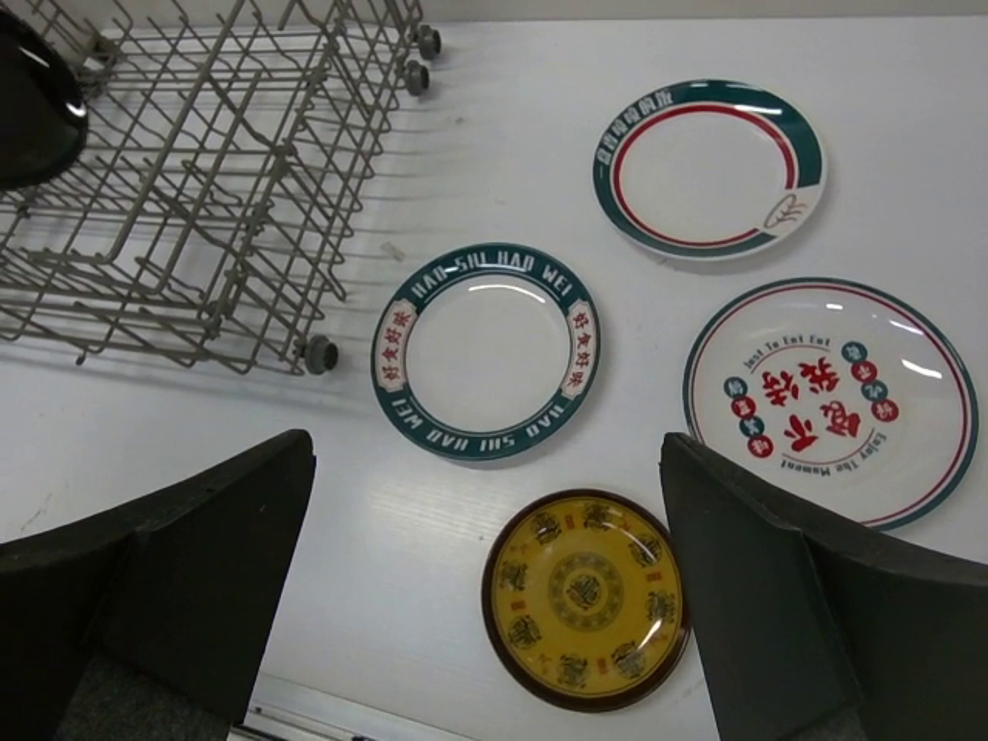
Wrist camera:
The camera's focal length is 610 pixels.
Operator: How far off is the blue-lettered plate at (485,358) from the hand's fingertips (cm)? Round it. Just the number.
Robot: 38
